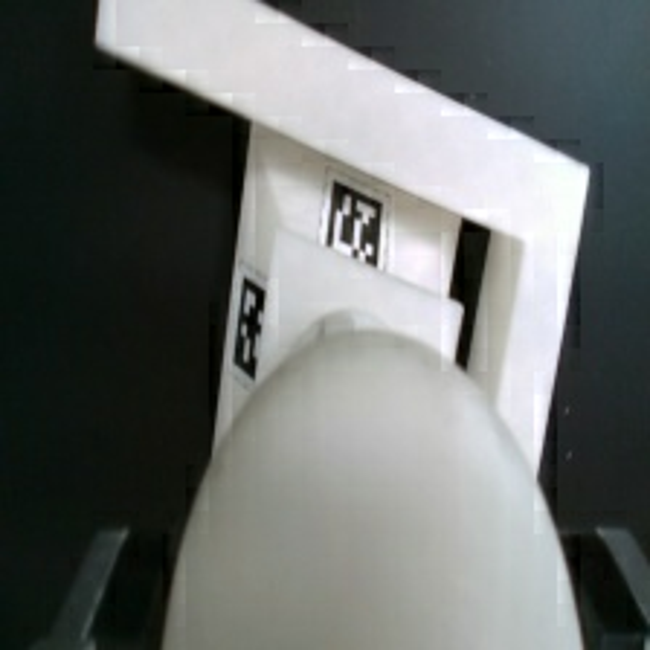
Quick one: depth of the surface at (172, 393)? About 19.2 cm from the camera.
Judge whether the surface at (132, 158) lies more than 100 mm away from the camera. Yes
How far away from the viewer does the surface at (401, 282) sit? It's roughly 13.0 cm from the lens.
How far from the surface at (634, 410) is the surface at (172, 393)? 20.2 cm or so.
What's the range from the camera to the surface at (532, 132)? Somewhere near 18.9 cm.
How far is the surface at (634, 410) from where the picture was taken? Its depth is about 20.5 cm.
